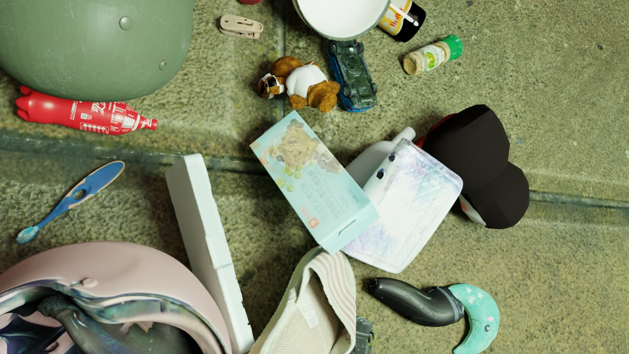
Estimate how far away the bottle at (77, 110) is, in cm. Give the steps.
Endpoints: (15, 101), (157, 124)
Actual size: about 16.2 cm
Size in the image = sqrt((157 - 15)^2 + (124 - 101)^2) = 144 px
Focal length: about 450 px
Distance from the camera = focal length * actual size / size in the image = 450 * 16.2 / 144 = 50.6 cm
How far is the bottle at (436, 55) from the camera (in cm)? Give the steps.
Endpoints: (403, 68), (462, 43)
Actual size: about 10.6 cm
Size in the image = sqrt((462 - 403)^2 + (68 - 43)^2) = 64 px
Distance from the camera = focal length * actual size / size in the image = 450 * 10.6 / 64 = 74.5 cm
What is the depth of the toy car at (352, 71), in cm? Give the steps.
Endpoints: (341, 41), (365, 111)
Actual size: about 10.9 cm
Size in the image = sqrt((365 - 341)^2 + (111 - 41)^2) = 74 px
Distance from the camera = focal length * actual size / size in the image = 450 * 10.9 / 74 = 66.3 cm
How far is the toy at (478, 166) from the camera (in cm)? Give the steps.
Endpoints: (446, 116), (520, 219)
Actual size: about 18.8 cm
Size in the image = sqrt((520 - 446)^2 + (219 - 116)^2) = 127 px
Distance from the camera = focal length * actual size / size in the image = 450 * 18.8 / 127 = 66.6 cm
